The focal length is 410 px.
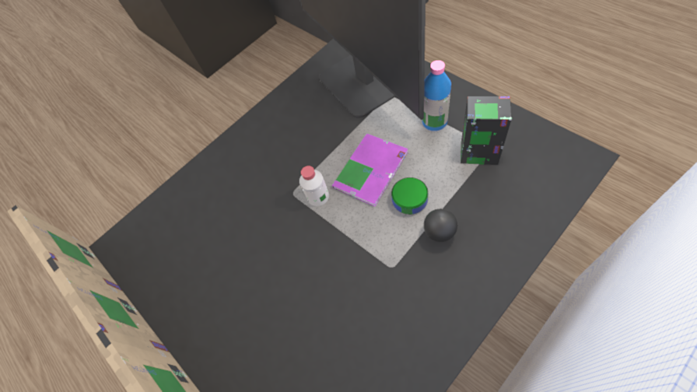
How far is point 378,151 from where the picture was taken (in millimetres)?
1039

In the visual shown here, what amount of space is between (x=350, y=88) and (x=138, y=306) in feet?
2.55

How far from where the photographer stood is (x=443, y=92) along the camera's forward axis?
943 millimetres

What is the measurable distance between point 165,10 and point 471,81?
59.83 inches

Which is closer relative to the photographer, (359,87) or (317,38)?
(359,87)

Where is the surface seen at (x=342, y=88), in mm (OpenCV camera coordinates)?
(-17, -308, 1172)

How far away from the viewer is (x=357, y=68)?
1151 mm

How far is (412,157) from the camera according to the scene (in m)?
1.03

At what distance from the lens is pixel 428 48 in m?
2.18

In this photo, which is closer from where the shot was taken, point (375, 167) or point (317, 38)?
point (375, 167)

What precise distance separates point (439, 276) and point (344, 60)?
710 mm

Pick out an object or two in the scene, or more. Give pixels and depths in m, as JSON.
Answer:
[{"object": "can", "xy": [409, 195], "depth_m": 0.937}, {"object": "bottle", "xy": [313, 186], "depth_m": 0.930}, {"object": "book", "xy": [370, 169], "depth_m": 1.014}]

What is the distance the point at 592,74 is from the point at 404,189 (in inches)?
60.24

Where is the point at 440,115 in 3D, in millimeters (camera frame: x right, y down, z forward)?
(227, -198, 1008)

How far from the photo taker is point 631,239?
0.95 metres

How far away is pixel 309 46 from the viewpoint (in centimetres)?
233.2

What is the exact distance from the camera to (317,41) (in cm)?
234.1
